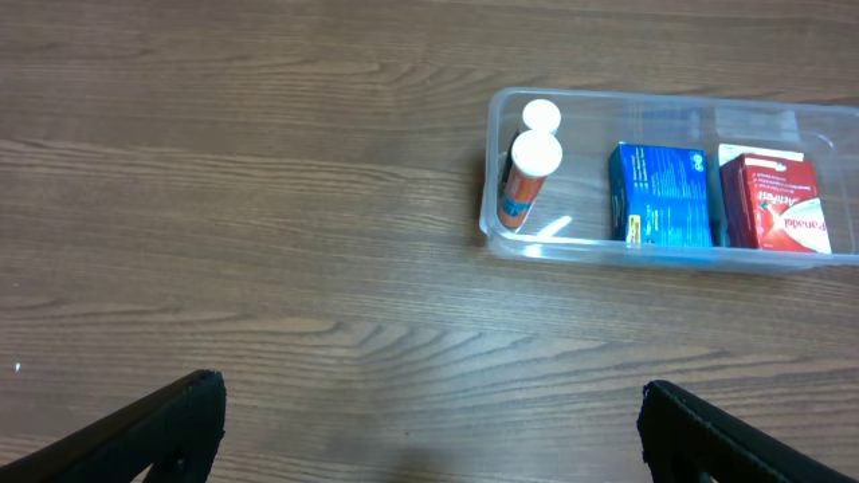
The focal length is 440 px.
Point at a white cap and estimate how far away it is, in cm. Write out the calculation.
Position in the image: (538, 153)
Opposite edges: (519, 135), (554, 170)
Span in the image = sqrt((554 - 519)^2 + (170 - 135)^2) = 49 px
Actual span ≈ 3.4 cm
Distance from the camera = focal length * actual span / span in the image = 440 * 3.4 / 49 = 30.5 cm
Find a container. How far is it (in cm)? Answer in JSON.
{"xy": [693, 122], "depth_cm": 38.0}
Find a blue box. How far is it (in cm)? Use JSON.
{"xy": [658, 175], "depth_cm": 40.6}
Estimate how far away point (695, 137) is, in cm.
40.0
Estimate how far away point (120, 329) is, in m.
0.402
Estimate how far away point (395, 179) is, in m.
0.443
